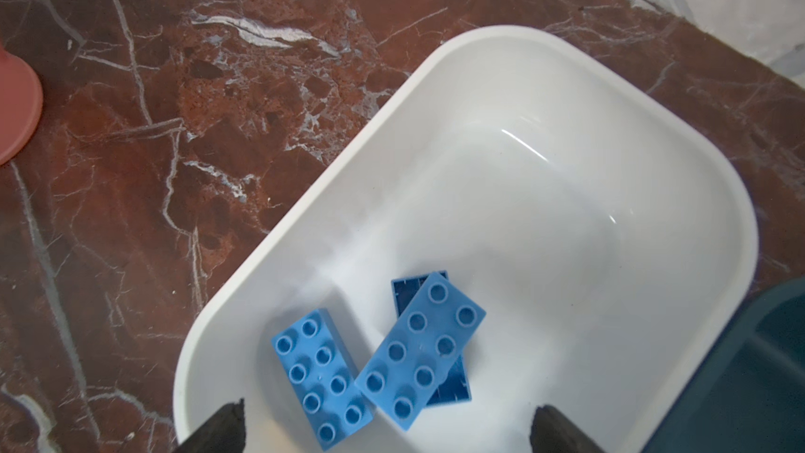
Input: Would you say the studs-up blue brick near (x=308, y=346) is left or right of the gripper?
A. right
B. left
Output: B
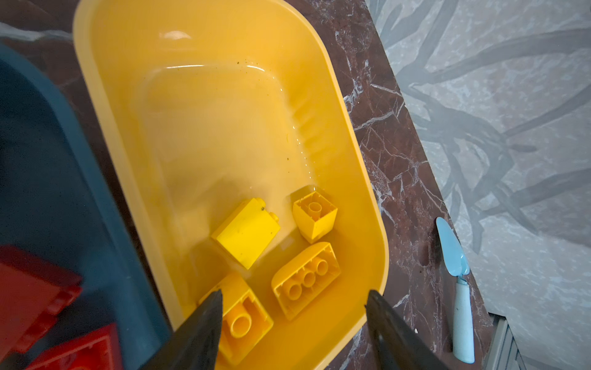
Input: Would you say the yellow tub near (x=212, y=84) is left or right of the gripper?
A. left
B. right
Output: A
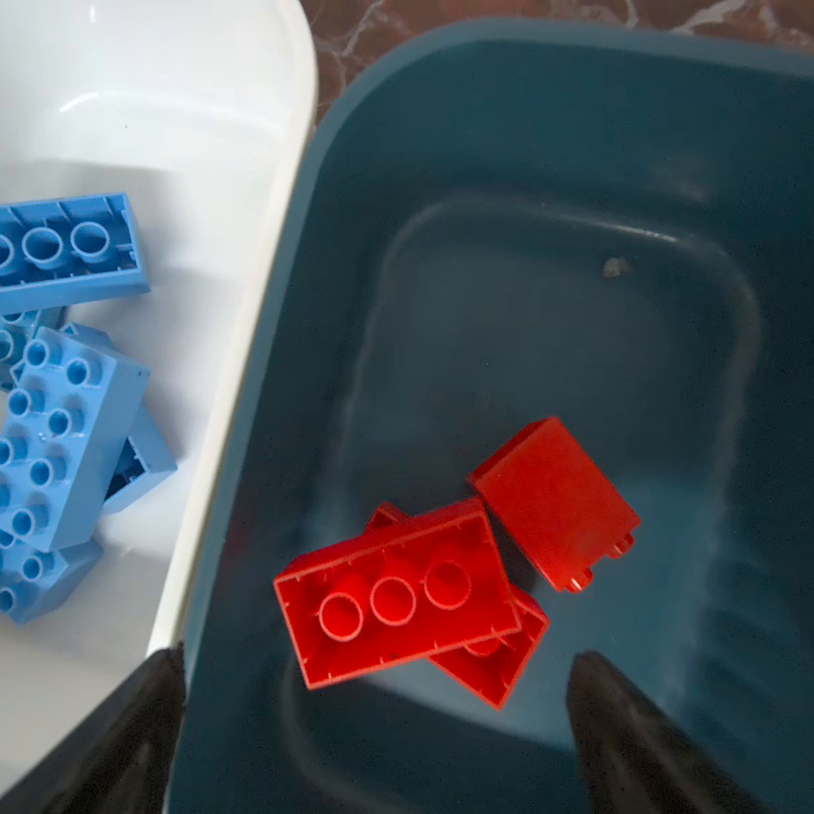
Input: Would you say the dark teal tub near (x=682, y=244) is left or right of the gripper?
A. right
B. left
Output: A
